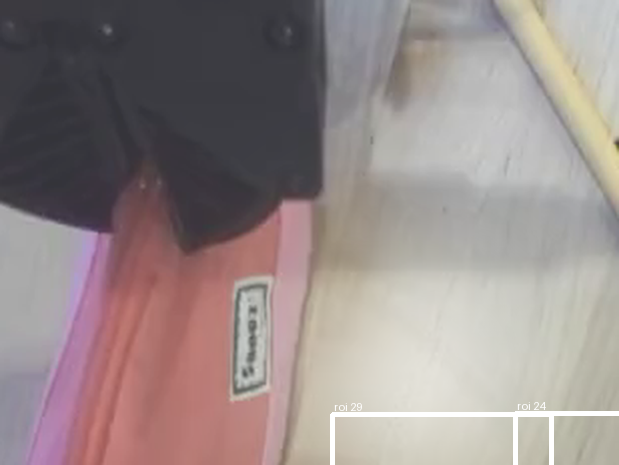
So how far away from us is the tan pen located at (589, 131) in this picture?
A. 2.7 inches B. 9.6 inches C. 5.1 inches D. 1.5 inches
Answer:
B
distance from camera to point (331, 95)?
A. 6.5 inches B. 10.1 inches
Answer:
B
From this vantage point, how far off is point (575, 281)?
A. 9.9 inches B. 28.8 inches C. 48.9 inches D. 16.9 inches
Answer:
A
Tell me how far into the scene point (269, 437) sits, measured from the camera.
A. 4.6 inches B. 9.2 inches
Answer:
B
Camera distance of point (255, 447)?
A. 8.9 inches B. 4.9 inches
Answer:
A
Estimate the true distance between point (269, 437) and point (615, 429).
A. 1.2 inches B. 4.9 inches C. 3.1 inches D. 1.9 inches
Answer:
B
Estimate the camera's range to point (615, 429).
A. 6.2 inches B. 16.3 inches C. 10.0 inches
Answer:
C
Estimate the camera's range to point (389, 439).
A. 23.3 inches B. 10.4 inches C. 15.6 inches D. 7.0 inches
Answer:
B
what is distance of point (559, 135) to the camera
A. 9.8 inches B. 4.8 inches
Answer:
A
